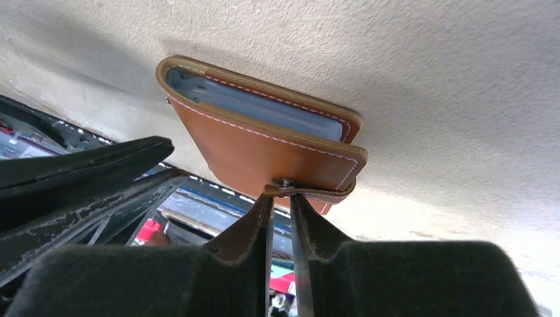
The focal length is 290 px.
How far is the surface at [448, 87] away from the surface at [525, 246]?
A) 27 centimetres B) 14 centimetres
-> B
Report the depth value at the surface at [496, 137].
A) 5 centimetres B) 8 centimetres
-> B
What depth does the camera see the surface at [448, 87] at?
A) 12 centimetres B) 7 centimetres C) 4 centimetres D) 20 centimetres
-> B
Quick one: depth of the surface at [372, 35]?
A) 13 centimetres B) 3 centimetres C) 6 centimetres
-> C
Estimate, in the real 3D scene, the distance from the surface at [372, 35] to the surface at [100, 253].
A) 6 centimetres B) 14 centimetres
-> A
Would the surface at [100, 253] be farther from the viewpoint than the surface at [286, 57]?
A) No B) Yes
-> A
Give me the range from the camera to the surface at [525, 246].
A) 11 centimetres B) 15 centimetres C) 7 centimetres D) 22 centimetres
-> B
